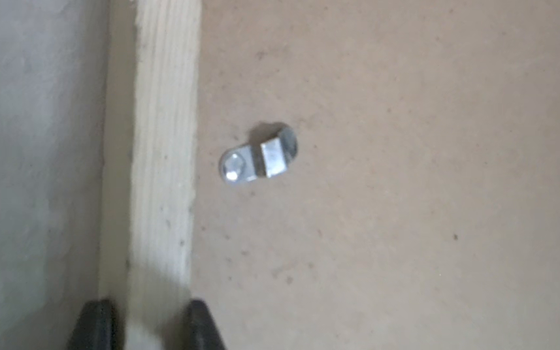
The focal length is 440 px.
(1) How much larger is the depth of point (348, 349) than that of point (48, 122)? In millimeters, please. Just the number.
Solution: 62
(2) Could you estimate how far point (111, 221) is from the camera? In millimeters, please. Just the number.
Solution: 94
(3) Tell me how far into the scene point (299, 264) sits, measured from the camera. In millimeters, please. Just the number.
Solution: 135
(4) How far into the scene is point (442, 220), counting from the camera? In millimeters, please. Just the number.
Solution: 166
